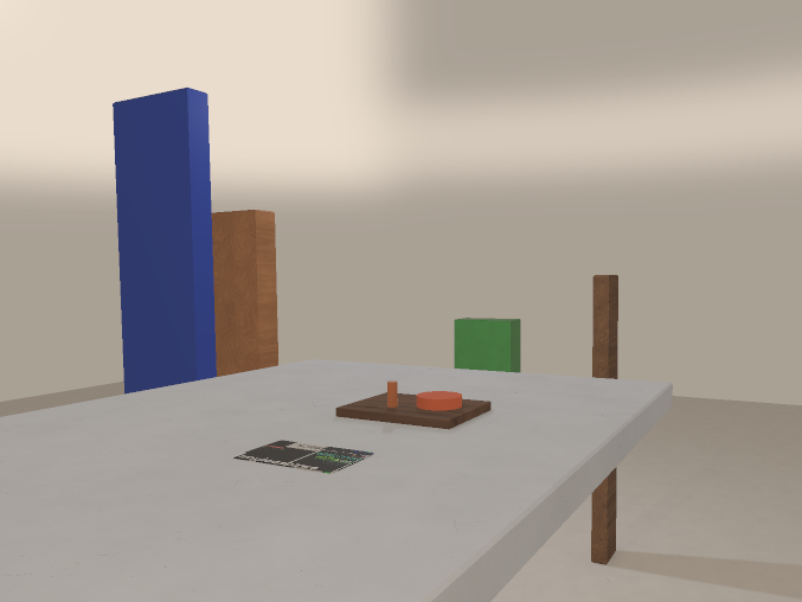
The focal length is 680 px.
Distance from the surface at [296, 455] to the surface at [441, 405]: 15.8 centimeters
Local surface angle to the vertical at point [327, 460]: 90 deg
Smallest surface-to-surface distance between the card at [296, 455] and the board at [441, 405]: 9.2 centimeters
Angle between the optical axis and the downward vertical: 88 deg
